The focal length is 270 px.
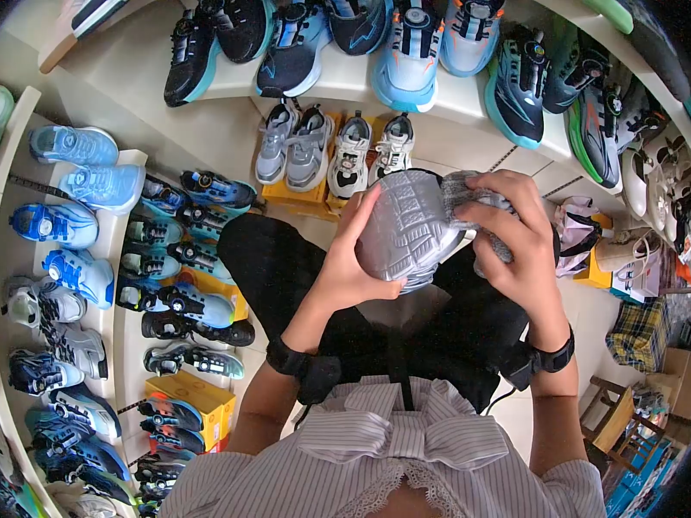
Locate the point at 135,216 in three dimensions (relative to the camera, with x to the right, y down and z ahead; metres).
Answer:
(-0.614, -0.129, 0.594)

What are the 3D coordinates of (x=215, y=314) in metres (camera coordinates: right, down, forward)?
(-0.356, 0.153, 0.657)

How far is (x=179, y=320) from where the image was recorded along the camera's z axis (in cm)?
80.1

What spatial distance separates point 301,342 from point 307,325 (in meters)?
0.024

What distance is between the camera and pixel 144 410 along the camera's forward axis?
23.40 inches

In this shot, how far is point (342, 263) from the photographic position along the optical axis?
27.0 cm

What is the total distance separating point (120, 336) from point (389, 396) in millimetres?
856

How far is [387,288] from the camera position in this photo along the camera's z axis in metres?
0.257

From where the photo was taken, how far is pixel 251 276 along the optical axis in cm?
47.3

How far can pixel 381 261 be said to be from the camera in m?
0.263

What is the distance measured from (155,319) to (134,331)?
93 mm

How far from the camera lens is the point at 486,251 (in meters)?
0.187

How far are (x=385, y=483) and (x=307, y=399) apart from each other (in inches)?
6.35

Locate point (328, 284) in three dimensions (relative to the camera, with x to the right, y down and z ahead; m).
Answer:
(-0.018, 0.026, 0.274)

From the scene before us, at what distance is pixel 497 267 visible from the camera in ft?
0.604

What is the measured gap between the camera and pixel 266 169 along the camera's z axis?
69.8 cm
